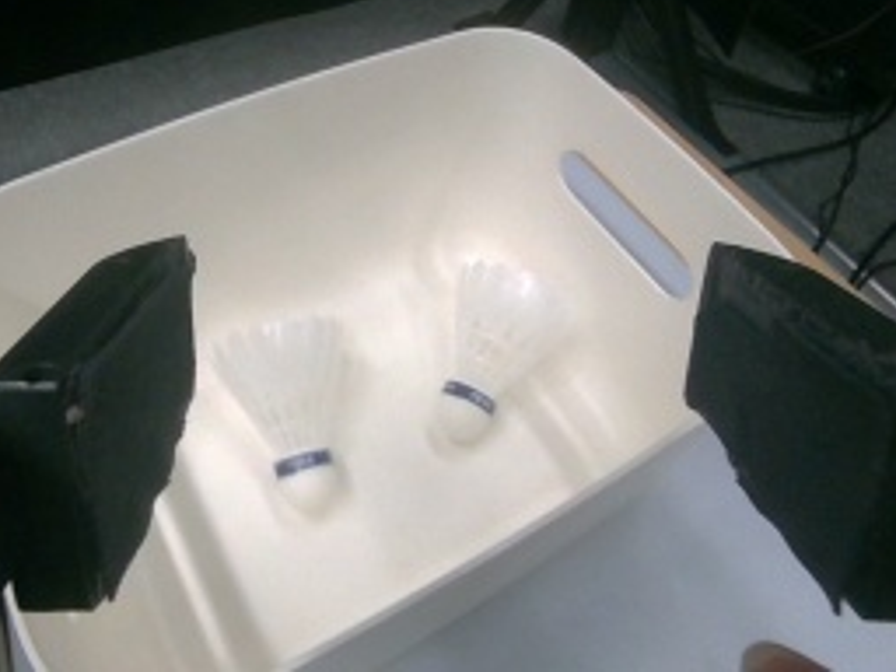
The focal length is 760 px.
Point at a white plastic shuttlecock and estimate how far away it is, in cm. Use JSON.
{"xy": [278, 358], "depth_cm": 38.7}
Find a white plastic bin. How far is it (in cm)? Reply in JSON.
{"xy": [386, 173], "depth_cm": 36.7}
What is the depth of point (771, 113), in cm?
148.6
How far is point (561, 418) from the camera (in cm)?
36.7
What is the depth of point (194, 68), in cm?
140.3
